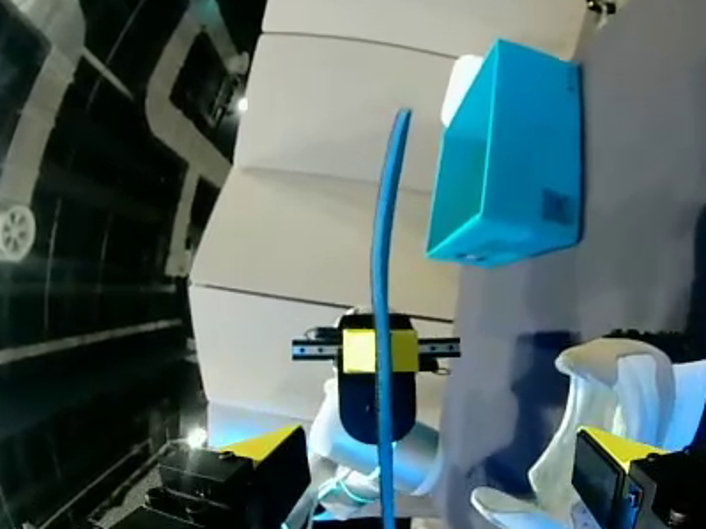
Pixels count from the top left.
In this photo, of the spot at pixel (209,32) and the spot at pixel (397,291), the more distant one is the spot at pixel (209,32).
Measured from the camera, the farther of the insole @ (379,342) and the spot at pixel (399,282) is the spot at pixel (399,282).
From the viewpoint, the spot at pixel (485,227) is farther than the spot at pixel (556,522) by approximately 28 cm.
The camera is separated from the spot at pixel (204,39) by 451 cm.
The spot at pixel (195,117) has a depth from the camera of 515 cm.
